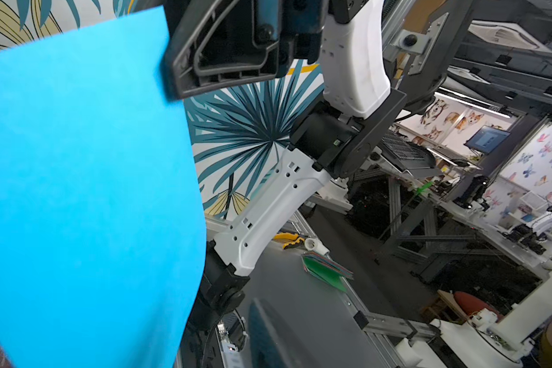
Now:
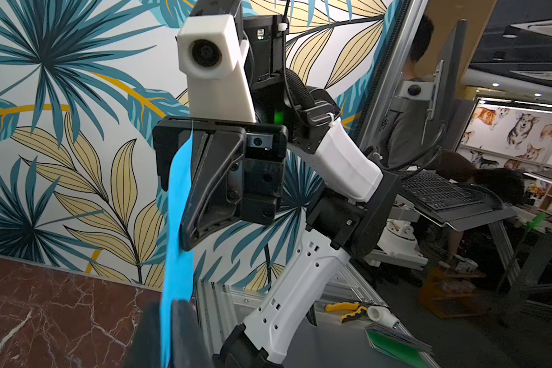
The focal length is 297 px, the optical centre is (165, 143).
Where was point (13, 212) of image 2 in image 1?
out of view
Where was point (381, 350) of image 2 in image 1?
[312, 273]
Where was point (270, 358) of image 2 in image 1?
[237, 272]
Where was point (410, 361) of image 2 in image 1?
[333, 283]
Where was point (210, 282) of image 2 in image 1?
hidden
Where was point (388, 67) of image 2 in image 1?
[393, 11]
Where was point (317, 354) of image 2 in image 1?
[262, 273]
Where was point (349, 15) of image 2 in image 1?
out of view
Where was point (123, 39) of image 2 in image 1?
out of view
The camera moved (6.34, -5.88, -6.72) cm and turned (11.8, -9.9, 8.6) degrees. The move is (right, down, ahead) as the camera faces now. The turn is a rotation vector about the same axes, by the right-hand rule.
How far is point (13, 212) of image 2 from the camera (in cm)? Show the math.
In image 1: out of view, so can't triangulate
Depth ~ 78.7 cm
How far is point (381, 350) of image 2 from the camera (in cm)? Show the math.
In image 1: (312, 273)
Lens distortion: small, but non-square pixels can throw off triangulation
Depth ~ 71.9 cm
